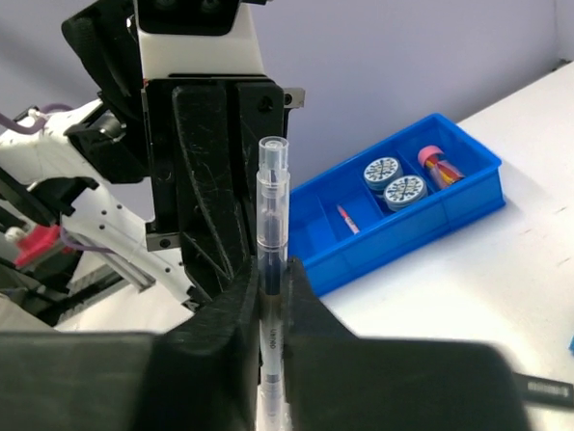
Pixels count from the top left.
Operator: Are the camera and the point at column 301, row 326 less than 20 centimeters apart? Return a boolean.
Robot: True
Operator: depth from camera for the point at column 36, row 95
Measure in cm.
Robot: 65.6 centimeters, roughly.
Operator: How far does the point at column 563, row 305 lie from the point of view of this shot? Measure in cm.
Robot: The depth is 42.5 centimeters.
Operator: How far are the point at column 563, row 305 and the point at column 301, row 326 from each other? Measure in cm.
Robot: 47.2 centimeters
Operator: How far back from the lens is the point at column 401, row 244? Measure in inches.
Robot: 22.3 inches from the camera.
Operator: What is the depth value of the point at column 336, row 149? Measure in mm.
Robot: 797 millimeters or so.
